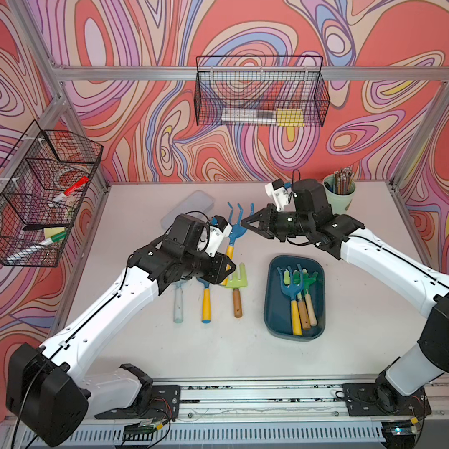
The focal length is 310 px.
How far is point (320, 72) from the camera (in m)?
0.889
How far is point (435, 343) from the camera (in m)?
0.462
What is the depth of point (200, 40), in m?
0.870
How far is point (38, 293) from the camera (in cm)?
86.9
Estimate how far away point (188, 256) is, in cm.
63.6
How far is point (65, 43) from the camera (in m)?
0.859
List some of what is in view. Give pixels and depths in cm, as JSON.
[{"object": "teal storage box", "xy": [277, 314], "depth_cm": 86.9}, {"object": "blue tool yellow handle", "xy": [292, 290], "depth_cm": 92.6}, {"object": "yellow eraser in basket", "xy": [295, 114], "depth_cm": 92.7}, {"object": "pencils in cup", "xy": [343, 177], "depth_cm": 99.5}]
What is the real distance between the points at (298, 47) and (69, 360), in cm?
92.1
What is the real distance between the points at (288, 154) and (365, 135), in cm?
28.0
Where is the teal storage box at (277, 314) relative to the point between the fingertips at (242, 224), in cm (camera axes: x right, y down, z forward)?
10.2, 25.8, 8.9
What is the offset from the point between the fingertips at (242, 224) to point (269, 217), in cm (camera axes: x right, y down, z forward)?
5.8, -1.9, -9.3
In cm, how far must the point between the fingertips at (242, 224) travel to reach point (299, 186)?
19.9
